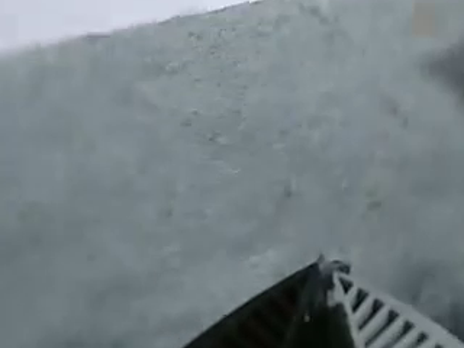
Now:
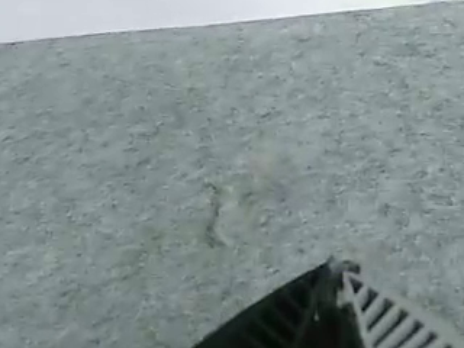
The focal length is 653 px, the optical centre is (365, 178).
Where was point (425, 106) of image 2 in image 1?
[174, 123]
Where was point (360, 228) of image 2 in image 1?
[118, 257]
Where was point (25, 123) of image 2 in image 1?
out of view
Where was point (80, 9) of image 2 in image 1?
out of view
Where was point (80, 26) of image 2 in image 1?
out of view
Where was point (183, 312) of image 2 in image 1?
out of view
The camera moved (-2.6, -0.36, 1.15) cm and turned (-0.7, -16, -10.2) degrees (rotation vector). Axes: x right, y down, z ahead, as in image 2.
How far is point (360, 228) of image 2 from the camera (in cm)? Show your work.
Match in image 1: (118, 257)
Lens distortion: small
Corrected for the turn = (118, 257) rotated by (0.7, 16, 10.2) degrees = (302, 218)
Disparity in x = 302 - 360 = -58 px
Pixels from centre = 302 - 365 = -63 px
Depth = (focal length * move right - pixels from centre * move ahead) / disparity = (653 * (-2.6) - (-63) * 1.15) / (-58) = (-1697.8 - (-72.45)) / (-58) = -1625.35 / (-58) = 28.0 cm
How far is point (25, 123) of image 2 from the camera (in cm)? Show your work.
Match in image 1: out of view, so can't triangulate
Estimated depth: about 38.1 cm
